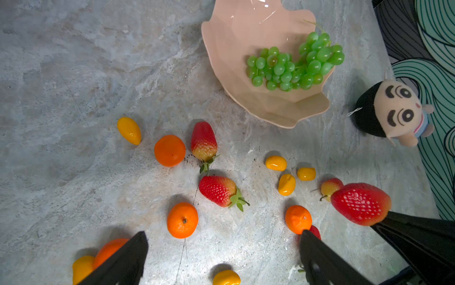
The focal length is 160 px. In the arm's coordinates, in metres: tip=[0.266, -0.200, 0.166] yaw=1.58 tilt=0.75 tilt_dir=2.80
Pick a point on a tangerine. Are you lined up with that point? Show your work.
Tangerine: pixel (182, 220)
Going straight down, the gripper lands at: (194, 207)
Offset right in the picture ≈ -0.015 m
Offset up in the picture ≈ -0.014 m
Picture right, in the arm's axes = (cos(yaw), sin(yaw)) = (cos(1.58), sin(1.58)) = (-0.009, 1.000)
Picture up, in the arm's axes = (-sin(yaw), cos(yaw)) = (-1.000, -0.009)
Move = offset right · picture right + offset up · picture up = -0.015 · (-0.009, 1.000) + (-0.014) · (-1.000, -0.009) = (0.014, -0.015) m
New position = tip + move = (0.266, -0.200) + (0.014, -0.015) = (0.280, -0.215) m
Distance to move = √(0.014² + (-0.015)²) = 0.021 m
Lined up (within 0.02 m)? 0.021 ≥ 0.02, so no
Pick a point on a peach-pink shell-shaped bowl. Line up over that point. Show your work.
Peach-pink shell-shaped bowl: pixel (209, 49)
Going straight down, the gripper lands at: (194, 207)
Offset right in the picture ≈ 0.009 m
Offset up in the picture ≈ 0.209 m
Picture right, in the arm's axes = (cos(yaw), sin(yaw)) = (cos(1.58), sin(1.58)) = (-0.009, 1.000)
Picture up, in the arm's axes = (-sin(yaw), cos(yaw)) = (-1.000, -0.009)
Move = offset right · picture right + offset up · picture up = 0.009 · (-0.009, 1.000) + 0.209 · (-1.000, -0.009) = (-0.209, 0.007) m
New position = tip + move = (0.266, -0.200) + (-0.209, 0.007) = (0.057, -0.193) m
Distance to move = √((-0.209)² + 0.007²) = 0.209 m
Lined up before the move (within 0.02 m)? 0.209 ≥ 0.02, so no
